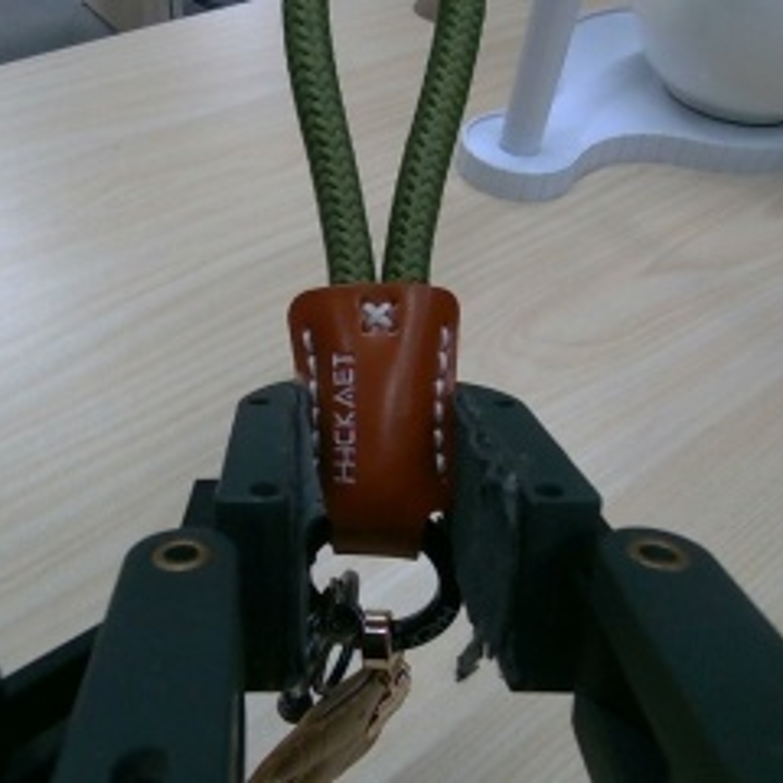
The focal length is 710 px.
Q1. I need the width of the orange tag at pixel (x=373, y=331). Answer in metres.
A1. About 0.019 m.

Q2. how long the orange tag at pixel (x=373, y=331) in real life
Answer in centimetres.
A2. About 3.6 cm.

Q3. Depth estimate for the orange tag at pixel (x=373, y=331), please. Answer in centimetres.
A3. About 9.5 cm.

